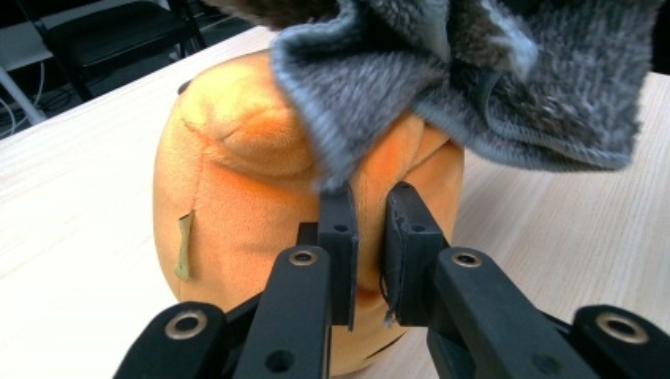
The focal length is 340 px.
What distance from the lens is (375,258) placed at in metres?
0.10

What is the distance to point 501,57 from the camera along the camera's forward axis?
112mm

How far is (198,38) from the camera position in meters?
1.34

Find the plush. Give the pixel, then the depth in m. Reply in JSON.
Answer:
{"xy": [237, 172], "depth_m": 0.116}

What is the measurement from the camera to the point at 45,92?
1.70 m

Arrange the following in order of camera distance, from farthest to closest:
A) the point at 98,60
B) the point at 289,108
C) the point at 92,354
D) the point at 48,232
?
the point at 98,60 → the point at 48,232 → the point at 92,354 → the point at 289,108

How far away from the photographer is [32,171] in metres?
0.28

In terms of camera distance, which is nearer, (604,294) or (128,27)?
(604,294)

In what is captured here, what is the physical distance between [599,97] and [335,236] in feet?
0.33

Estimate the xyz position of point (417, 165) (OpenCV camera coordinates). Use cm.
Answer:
(2.7, -0.8, 11.3)

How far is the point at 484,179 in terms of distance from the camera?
0.23 meters

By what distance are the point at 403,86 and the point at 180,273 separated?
96 mm

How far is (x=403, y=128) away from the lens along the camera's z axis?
0.10m

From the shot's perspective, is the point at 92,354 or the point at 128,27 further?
the point at 128,27

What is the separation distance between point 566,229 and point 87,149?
372 mm

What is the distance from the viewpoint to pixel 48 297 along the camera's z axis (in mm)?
195

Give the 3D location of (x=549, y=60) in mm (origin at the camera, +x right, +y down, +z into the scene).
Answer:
(72, -44, 115)

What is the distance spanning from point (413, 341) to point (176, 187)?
0.13 metres
